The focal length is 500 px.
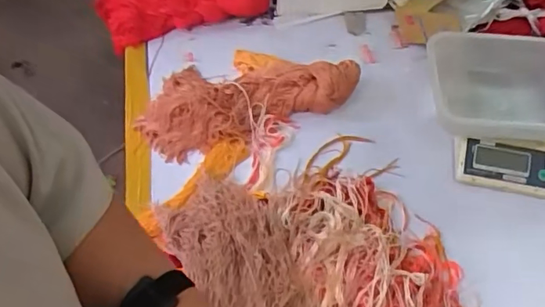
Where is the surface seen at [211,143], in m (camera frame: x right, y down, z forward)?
(-0.106, -0.017, 0.874)

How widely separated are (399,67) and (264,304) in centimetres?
56.1

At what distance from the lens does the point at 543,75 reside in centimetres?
86.9

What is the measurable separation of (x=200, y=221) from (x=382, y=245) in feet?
0.919

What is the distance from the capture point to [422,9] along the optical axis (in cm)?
97.4

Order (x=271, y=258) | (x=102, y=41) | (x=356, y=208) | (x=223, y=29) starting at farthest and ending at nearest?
(x=102, y=41)
(x=223, y=29)
(x=356, y=208)
(x=271, y=258)

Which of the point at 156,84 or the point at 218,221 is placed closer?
the point at 218,221

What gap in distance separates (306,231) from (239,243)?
0.105 meters

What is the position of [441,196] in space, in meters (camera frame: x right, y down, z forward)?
(0.286, 0.074, 0.844)

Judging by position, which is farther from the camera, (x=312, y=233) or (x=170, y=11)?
(x=170, y=11)

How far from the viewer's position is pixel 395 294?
28.27 inches

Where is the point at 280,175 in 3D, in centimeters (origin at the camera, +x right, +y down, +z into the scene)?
(1.4, 3.9, 87.2)

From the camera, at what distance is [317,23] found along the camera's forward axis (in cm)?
106.2

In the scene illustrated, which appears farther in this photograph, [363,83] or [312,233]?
[363,83]

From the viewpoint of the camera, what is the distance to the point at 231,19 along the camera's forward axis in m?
1.045

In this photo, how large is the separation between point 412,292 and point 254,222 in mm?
257

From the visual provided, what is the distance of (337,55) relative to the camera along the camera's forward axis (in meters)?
1.026

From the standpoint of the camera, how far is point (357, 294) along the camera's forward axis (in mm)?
712

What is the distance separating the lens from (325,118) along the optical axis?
3.055 ft

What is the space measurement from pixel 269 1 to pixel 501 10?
1.545 ft

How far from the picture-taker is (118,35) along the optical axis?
100.0 cm

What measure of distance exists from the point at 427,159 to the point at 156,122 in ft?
1.585

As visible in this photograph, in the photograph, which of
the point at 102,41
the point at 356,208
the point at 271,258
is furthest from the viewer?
the point at 102,41
